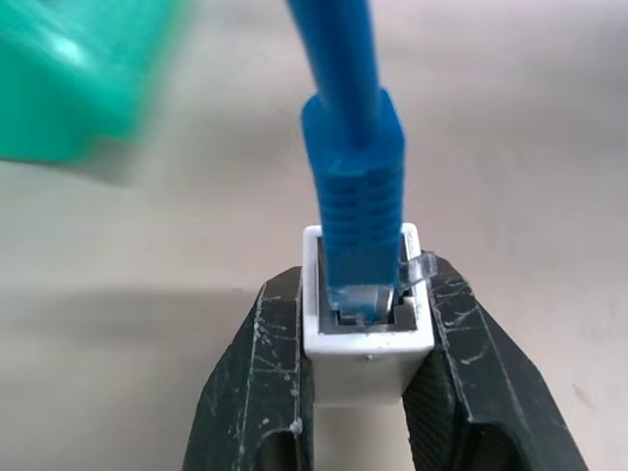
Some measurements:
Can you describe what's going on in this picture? Two scuffed black gripper fingers hold a white connector block with a blue cable's plug in or at its opening. Behind them is a pale, blurry surface, with a shiny green object in the upper left corner.
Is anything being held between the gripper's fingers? Yes, a small white block.
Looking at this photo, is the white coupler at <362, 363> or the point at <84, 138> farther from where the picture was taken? The point at <84, 138>
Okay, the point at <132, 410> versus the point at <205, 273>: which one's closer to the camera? The point at <132, 410>
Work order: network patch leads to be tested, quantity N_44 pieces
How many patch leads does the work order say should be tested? The work order lists N_44 pieces to be tested.
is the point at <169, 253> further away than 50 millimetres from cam Yep
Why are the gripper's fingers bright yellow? They aren't yellow; the fingers are black with pale scratches.
